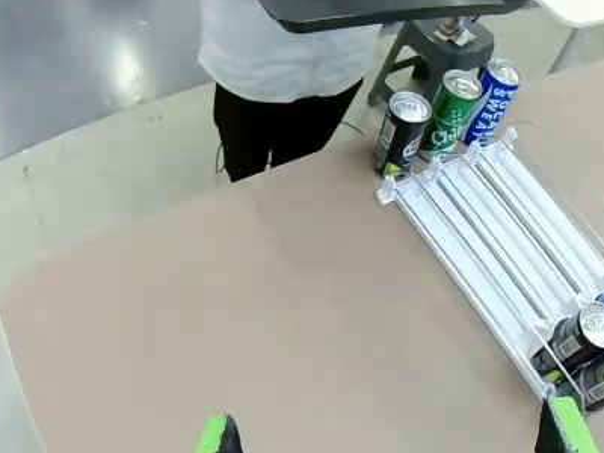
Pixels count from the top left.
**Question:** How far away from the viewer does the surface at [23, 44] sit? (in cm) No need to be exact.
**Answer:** 202cm.

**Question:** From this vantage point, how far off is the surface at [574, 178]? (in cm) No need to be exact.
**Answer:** 77cm.

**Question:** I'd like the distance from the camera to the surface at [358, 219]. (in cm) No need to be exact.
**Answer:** 67cm.

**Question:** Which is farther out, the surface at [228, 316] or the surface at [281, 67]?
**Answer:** The surface at [281, 67].

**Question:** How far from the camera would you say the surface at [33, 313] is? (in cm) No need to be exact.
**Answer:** 56cm.

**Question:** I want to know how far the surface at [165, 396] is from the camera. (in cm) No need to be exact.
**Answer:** 54cm.

